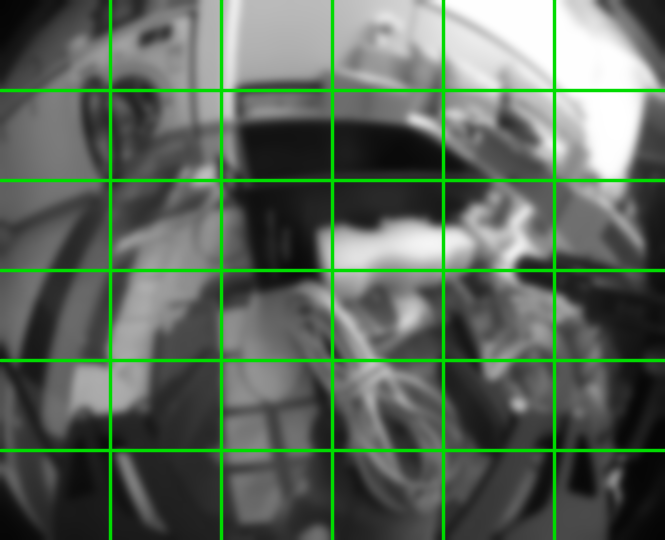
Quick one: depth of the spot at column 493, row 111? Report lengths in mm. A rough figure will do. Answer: 1043mm
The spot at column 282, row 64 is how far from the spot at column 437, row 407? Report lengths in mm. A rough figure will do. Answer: 1672mm
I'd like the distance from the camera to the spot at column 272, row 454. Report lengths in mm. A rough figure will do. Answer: 95mm
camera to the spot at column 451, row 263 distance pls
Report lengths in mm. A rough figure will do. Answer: 144mm
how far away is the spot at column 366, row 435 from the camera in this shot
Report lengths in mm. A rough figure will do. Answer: 86mm
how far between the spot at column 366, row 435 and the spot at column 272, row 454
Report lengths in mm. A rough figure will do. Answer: 46mm
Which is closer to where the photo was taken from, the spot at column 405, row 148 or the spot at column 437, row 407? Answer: the spot at column 437, row 407
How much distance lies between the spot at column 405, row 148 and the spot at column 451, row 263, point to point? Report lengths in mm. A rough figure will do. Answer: 155mm
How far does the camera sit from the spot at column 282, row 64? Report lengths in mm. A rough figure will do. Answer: 1096mm
